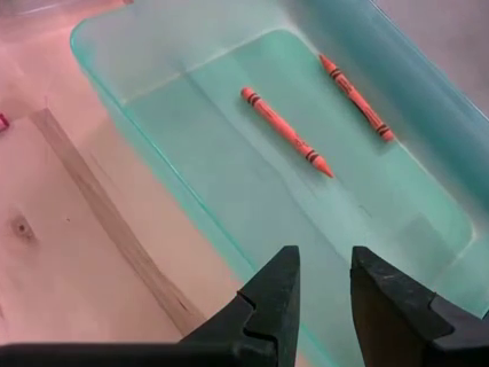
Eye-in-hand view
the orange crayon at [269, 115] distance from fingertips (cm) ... 18.5
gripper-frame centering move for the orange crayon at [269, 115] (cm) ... left 3.1; up 2.0
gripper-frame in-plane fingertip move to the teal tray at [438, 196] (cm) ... right 10.0; down 4.2
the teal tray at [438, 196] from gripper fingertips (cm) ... 21.0
